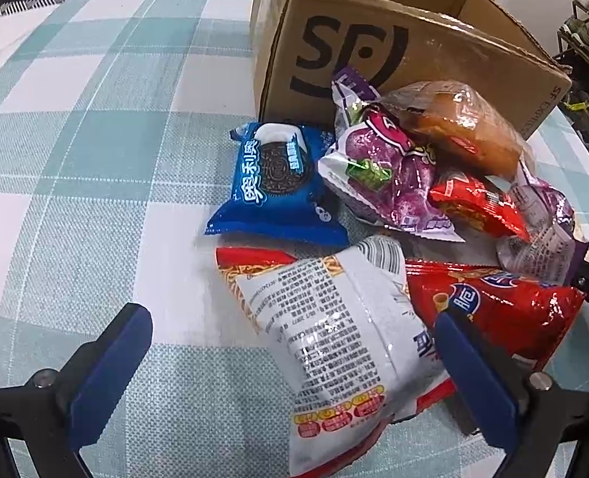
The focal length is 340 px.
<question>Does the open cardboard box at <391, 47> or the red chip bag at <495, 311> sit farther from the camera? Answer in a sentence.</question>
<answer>For the open cardboard box at <391, 47> versus the red chip bag at <495, 311>, the deeper object is the open cardboard box.</answer>
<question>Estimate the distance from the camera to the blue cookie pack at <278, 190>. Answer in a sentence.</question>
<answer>The camera depth at the blue cookie pack at <278, 190> is 6.8 inches.</answer>
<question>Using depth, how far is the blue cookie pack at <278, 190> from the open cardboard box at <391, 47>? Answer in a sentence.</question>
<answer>The distance from the blue cookie pack at <278, 190> to the open cardboard box at <391, 47> is 3.8 inches.</answer>
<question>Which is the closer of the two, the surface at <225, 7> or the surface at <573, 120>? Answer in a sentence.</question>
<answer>Measured from the camera, the closer of the surface at <225, 7> and the surface at <573, 120> is the surface at <225, 7>.</answer>
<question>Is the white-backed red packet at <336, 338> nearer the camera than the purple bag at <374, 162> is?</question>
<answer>Yes</answer>
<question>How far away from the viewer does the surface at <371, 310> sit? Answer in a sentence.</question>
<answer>The surface at <371, 310> appears at a camera distance of 4.5 inches.</answer>
